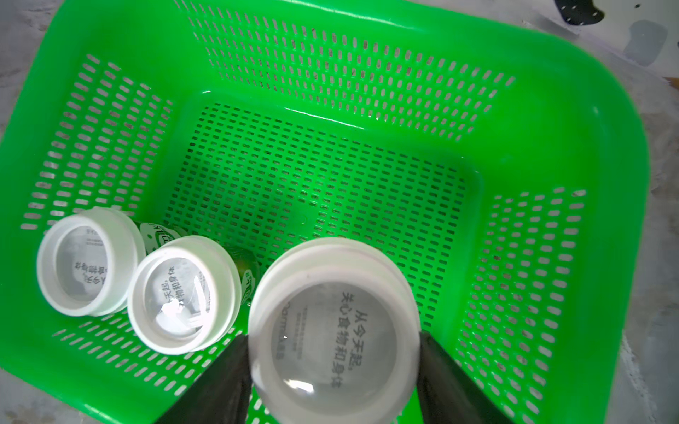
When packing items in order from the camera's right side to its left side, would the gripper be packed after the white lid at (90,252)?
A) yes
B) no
B
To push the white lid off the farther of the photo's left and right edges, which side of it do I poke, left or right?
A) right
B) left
B
